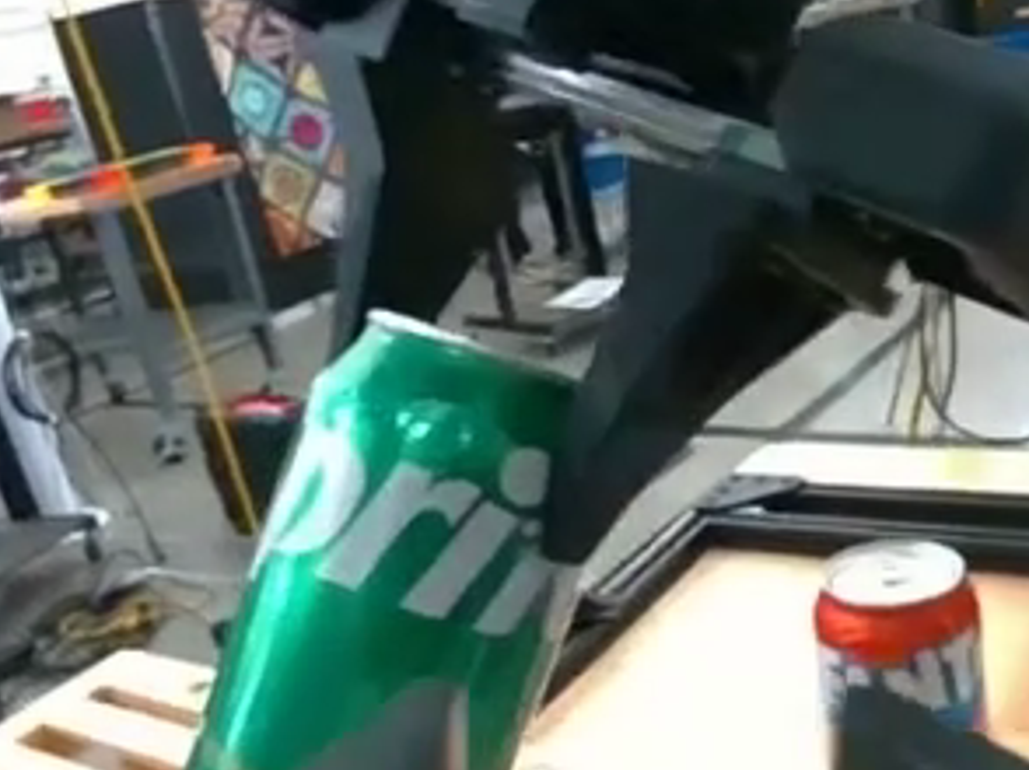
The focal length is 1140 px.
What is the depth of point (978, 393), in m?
3.20
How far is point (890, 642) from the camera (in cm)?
42.8
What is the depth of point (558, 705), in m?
0.64
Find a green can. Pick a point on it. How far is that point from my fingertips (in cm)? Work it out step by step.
Where the fingertips would meet: at (654, 730), depth ≈ 11.0 cm
Green can: at (411, 593), depth ≈ 20.9 cm
Ahead = object depth - fingertip depth = 20.9 - 11.0 = 9.9 cm
Right of the fingertips ≈ -3.5 cm
Down from the fingertips ≈ -0.8 cm
Straight-line distance = √(ahead² + right² + down²) = √(9.9² + (-3.5)² + (-0.8)²) = 10.5 cm
